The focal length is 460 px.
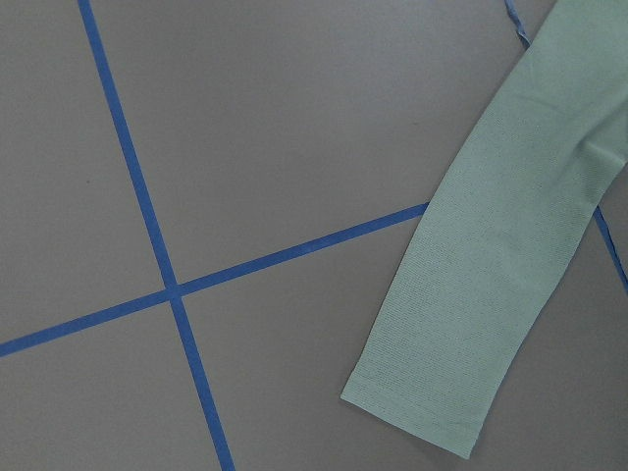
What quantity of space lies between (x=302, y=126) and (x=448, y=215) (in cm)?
15.8

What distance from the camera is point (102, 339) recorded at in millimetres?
370

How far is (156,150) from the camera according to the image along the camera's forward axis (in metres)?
0.40

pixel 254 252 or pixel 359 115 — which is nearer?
pixel 254 252

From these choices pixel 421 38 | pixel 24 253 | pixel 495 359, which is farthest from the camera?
pixel 421 38

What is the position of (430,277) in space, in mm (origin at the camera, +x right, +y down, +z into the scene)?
(104, 35, 409)

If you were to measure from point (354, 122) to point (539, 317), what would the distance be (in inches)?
9.71

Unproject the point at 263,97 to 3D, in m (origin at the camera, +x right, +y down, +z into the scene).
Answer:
(-0.047, -0.129, 0.420)

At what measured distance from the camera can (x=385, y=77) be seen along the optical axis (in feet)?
1.44

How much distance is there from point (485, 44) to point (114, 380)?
46.2 cm

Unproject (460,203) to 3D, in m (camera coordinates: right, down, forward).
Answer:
(0.136, -0.032, 0.424)

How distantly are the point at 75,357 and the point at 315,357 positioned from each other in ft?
0.64

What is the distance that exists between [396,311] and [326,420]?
0.11m

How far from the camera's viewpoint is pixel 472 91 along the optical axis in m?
0.45

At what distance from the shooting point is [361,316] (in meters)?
0.40

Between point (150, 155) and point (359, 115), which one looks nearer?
point (150, 155)

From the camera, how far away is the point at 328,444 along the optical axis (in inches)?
14.85

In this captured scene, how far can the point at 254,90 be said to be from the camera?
42.0 centimetres

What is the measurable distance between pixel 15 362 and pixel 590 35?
61.9 cm

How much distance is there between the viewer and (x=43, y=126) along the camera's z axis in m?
0.39

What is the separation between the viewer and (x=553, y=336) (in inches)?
16.33

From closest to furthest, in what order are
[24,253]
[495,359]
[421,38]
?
[24,253]
[495,359]
[421,38]
